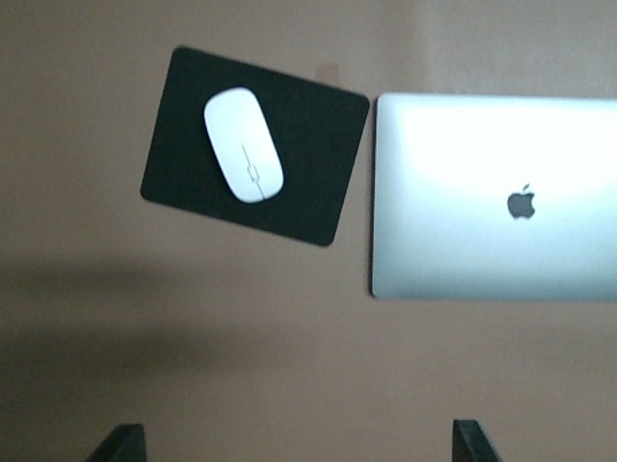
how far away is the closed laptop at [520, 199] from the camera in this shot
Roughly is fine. 53 cm
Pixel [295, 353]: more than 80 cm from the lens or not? No
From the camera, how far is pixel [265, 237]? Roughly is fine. 55 cm
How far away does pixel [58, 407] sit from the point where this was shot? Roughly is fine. 57 cm
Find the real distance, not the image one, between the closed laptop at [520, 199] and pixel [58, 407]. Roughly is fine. 54 cm
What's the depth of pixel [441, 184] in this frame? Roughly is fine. 53 cm
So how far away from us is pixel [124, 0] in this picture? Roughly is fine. 53 cm
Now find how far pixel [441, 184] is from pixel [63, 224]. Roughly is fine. 39 cm
